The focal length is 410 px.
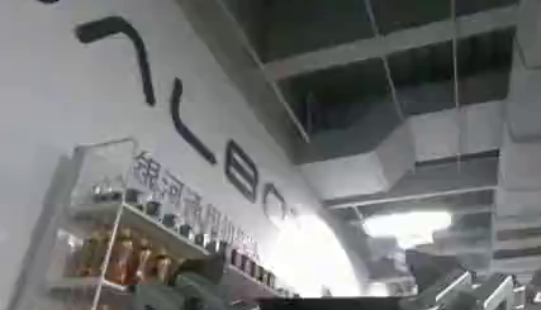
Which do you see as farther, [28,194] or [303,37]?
[303,37]

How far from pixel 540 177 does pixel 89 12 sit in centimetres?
230.9

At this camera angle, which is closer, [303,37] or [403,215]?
[303,37]

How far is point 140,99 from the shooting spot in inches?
41.73

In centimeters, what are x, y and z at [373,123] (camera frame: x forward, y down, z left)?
(212.6, -16.5, -53.6)

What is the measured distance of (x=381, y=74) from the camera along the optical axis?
2109mm

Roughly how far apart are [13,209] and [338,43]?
1.428 metres

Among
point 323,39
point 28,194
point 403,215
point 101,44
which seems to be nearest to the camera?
point 28,194

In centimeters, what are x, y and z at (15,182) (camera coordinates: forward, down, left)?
(69.4, 4.6, 42.5)

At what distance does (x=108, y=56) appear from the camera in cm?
98.8

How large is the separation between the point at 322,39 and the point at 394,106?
59.7 cm

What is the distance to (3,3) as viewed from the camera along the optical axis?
752mm

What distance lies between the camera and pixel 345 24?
70.09 inches

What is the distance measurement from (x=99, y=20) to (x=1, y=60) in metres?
0.313

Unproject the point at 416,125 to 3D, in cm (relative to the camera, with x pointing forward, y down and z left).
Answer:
(217.3, -15.6, -78.1)

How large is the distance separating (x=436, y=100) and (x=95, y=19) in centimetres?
167.4

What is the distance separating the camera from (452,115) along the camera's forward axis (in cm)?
207.7

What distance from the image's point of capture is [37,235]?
0.704 meters

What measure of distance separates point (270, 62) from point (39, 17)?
1163mm

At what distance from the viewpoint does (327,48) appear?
1.776m

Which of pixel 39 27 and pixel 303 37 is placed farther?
pixel 303 37

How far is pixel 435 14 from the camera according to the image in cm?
166.5

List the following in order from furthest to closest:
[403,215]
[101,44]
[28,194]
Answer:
[403,215] → [101,44] → [28,194]
